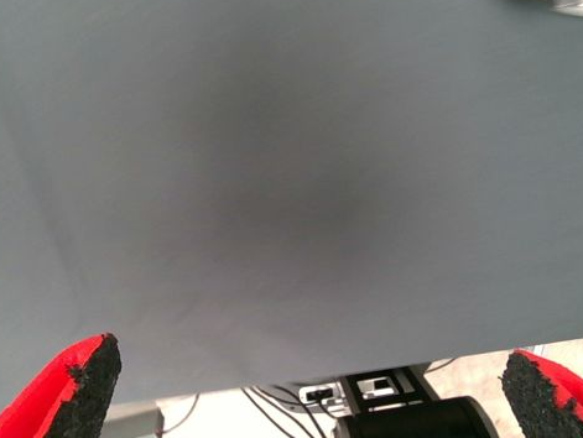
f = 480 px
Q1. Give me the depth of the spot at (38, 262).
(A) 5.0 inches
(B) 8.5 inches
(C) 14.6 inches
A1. (B)

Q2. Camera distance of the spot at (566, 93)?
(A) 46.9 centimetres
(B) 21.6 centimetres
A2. (B)

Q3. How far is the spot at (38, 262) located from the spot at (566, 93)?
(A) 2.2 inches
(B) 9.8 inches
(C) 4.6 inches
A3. (B)

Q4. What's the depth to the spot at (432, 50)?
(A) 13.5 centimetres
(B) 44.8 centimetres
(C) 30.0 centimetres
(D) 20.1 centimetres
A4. (D)

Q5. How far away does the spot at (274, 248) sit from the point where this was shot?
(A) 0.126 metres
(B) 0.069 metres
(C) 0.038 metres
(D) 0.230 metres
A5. (D)

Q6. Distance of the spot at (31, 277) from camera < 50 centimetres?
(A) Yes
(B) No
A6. (A)

